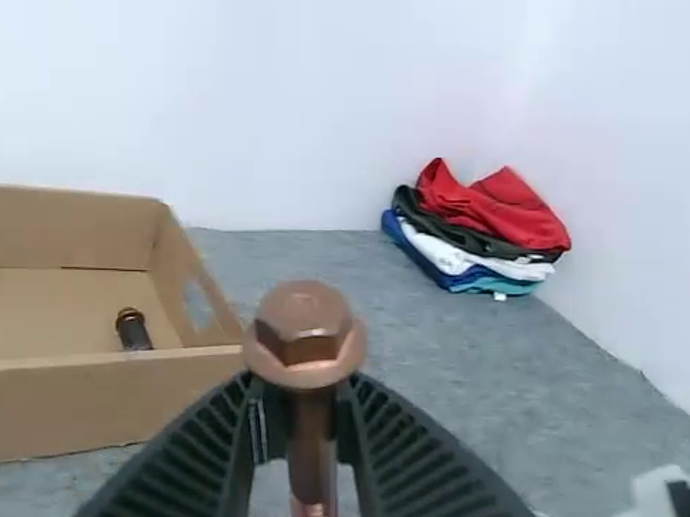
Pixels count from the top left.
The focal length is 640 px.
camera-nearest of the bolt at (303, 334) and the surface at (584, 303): bolt at (303, 334)
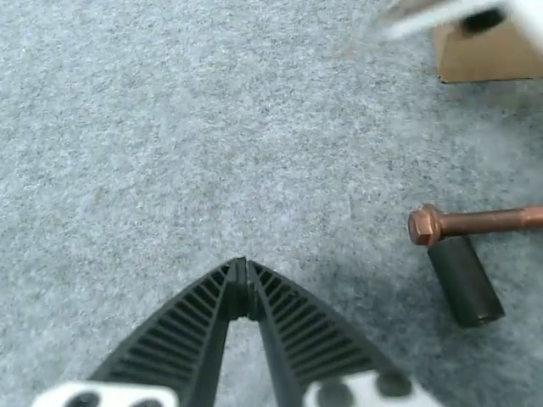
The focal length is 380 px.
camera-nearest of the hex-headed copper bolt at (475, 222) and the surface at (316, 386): surface at (316, 386)
